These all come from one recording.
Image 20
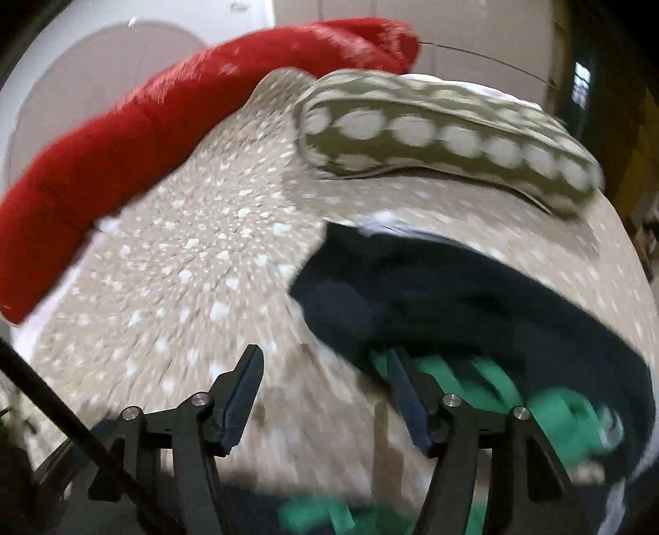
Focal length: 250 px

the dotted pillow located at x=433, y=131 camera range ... 7.5 inches
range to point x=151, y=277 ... 7.7 inches
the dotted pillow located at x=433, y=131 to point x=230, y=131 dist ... 12.5 inches
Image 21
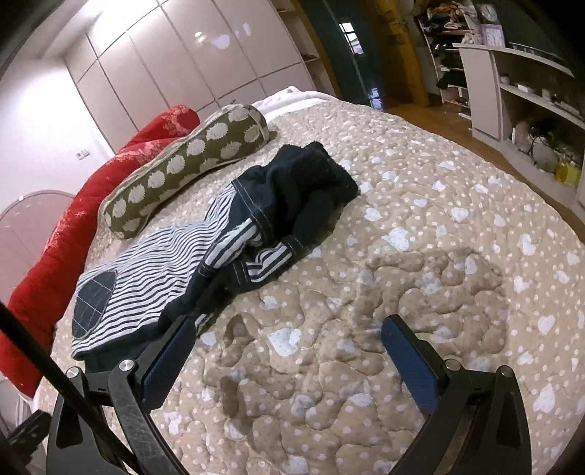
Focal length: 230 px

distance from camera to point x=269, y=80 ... 60.1 inches
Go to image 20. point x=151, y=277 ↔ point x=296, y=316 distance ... 5.8 inches
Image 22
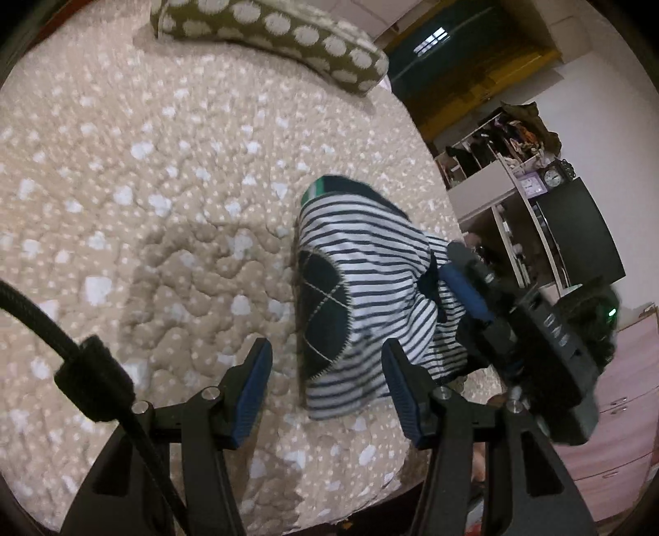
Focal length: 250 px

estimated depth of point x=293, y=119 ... 9.2 inches
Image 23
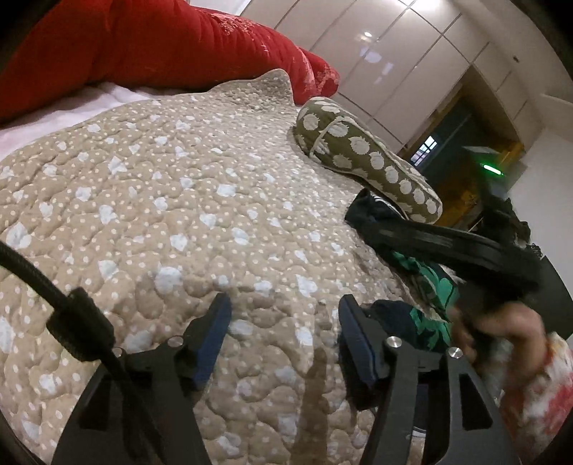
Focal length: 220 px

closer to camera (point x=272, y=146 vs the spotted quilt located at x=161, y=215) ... the spotted quilt located at x=161, y=215
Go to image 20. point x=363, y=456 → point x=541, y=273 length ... 8.2 inches
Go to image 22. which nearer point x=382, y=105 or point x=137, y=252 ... point x=137, y=252
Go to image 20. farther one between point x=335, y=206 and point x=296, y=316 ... point x=335, y=206
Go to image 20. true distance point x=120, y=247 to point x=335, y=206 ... 9.8 inches
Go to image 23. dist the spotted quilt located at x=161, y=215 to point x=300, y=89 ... 29.8 inches
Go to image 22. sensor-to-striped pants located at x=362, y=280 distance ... 5.7 inches
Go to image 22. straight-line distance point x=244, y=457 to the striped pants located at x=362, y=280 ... 4.7 inches
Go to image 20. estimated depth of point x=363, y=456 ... 4.2 inches
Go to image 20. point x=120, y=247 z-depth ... 8.7 inches
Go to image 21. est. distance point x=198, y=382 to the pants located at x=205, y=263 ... 3.0 inches
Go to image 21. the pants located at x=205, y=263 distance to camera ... 5.0 inches
